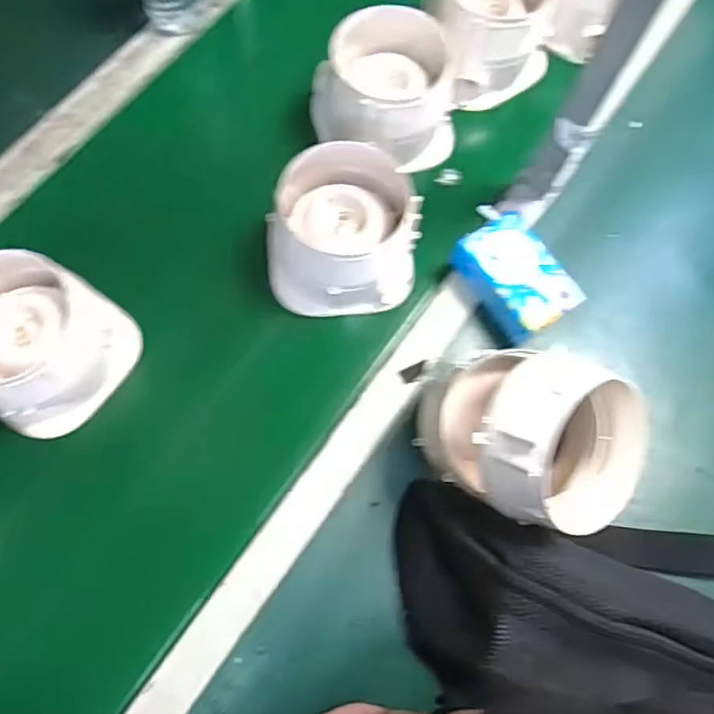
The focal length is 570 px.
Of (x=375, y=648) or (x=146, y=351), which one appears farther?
(x=146, y=351)

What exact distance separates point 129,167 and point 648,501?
0.597 m

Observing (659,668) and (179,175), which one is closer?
(659,668)

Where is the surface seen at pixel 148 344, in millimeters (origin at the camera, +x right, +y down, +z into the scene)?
(-200, -12, 538)

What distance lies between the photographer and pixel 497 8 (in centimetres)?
60.8

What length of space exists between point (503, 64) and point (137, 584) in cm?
63.8

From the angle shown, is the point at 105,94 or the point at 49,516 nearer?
the point at 49,516

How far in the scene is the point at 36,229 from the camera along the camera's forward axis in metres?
0.538

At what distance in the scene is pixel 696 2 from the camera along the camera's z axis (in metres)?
0.695

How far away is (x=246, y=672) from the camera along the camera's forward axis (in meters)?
0.456

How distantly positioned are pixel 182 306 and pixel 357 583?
302 mm

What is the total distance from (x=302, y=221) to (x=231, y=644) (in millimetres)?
371

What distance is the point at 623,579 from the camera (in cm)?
44.8

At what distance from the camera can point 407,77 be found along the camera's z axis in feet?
1.890

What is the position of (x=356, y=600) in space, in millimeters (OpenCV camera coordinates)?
(-1, 204, 476)

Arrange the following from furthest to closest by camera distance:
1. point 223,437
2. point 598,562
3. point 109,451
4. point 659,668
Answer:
point 223,437 > point 109,451 > point 598,562 > point 659,668

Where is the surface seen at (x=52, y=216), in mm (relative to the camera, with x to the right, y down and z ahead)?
(-297, -137, 549)

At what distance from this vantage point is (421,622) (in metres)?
0.451

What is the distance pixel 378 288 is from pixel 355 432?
5.36 inches

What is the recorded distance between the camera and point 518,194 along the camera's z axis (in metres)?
0.603

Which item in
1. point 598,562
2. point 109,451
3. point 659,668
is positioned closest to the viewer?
point 659,668

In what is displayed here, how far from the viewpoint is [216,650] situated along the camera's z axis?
1.503 feet

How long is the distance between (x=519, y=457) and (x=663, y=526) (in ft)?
0.789
